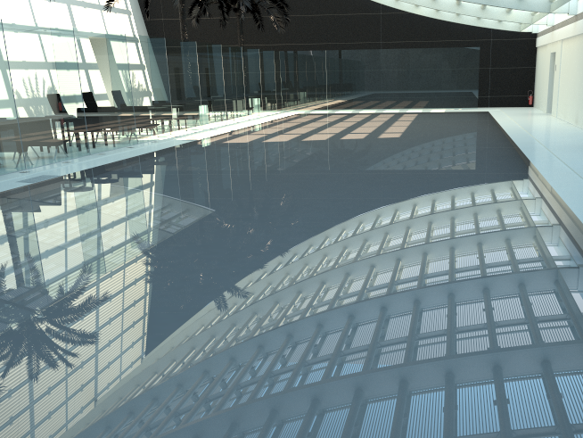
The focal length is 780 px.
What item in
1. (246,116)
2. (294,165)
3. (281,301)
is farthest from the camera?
(246,116)

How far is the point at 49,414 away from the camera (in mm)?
4138

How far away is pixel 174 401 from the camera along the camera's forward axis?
4227 millimetres

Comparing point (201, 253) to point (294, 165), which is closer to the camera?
point (201, 253)

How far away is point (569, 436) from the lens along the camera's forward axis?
355 cm

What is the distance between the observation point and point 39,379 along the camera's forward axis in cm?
467

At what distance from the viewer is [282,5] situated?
36.8 m

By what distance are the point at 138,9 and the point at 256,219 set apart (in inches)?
1297

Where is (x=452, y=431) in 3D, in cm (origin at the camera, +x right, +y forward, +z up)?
(79, 368, -103)

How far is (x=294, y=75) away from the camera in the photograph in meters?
38.6

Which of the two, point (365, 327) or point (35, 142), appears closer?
point (365, 327)

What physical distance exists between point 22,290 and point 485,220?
17.2 ft

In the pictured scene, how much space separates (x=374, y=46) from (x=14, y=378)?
3583cm

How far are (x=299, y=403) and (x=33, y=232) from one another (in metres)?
6.23

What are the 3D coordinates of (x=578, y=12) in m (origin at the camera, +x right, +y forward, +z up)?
(8.76, 24.63, 6.18)

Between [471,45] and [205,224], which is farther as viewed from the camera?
[471,45]

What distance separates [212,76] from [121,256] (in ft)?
67.9

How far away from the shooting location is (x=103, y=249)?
27.5ft

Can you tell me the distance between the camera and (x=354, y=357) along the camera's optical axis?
4804mm

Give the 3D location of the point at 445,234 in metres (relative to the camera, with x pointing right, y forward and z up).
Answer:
(1.69, 8.58, -0.16)

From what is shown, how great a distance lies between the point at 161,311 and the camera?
19.7ft

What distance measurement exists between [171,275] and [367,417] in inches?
142

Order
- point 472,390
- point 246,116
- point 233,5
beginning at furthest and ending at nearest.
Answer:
point 233,5
point 246,116
point 472,390
